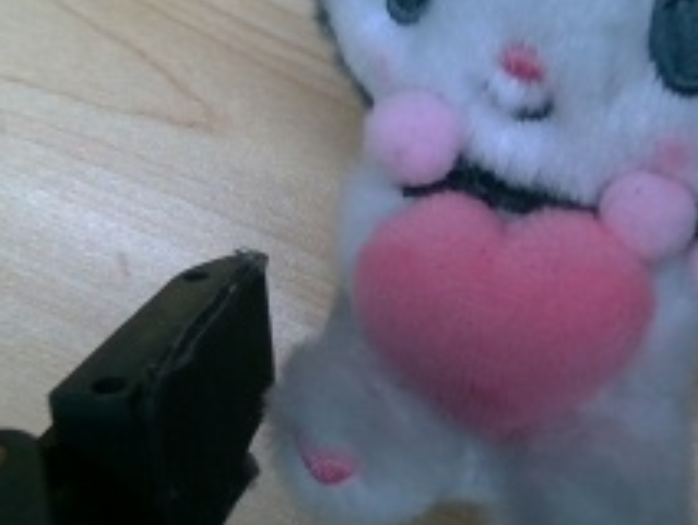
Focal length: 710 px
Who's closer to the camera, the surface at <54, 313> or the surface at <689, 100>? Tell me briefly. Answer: The surface at <689, 100> is closest.
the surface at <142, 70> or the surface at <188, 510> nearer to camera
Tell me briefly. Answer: That's the surface at <188, 510>.
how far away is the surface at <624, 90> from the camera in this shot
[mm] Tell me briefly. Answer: Roughly 67 mm.
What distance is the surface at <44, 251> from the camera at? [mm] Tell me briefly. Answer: Maybe 134 mm.
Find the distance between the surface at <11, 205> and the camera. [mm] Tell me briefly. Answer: Estimated at 134 mm.
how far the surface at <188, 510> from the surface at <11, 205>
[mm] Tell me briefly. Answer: Best guess: 80 mm.
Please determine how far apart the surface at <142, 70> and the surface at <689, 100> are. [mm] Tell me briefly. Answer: Straight line: 91 mm.
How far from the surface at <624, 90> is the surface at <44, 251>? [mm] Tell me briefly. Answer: Best guess: 104 mm.
